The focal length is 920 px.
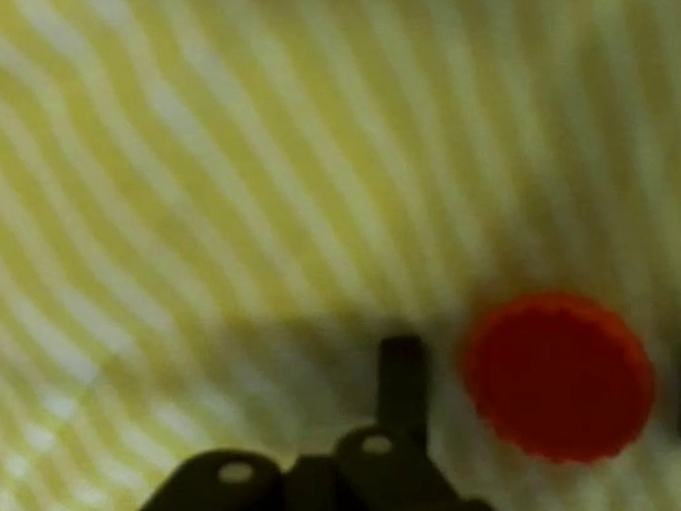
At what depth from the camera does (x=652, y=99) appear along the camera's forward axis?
0.430 feet

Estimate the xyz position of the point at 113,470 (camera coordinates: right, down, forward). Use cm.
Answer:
(-4.1, 3.9, 16.6)

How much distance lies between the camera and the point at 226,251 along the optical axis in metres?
0.147

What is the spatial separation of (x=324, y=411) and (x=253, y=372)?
0.014 metres

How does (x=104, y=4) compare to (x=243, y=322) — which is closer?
(x=104, y=4)

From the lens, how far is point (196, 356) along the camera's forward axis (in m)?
0.155

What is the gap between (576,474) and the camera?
160 millimetres

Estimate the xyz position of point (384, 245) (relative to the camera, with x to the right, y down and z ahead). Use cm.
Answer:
(0.7, -0.2, 14.4)

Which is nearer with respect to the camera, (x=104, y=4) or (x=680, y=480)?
(x=104, y=4)

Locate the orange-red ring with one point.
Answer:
(557, 379)

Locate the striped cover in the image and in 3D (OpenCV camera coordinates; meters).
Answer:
(116, 136), at (-0.033, -0.018, 0.139)

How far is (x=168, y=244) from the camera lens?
147mm

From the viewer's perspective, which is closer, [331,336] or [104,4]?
[104,4]

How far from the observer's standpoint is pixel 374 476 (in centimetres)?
11.6

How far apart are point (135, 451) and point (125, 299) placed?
0.031m

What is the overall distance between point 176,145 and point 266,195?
15 millimetres

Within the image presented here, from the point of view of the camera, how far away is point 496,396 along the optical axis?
5.82 inches

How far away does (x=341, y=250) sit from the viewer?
5.71 inches
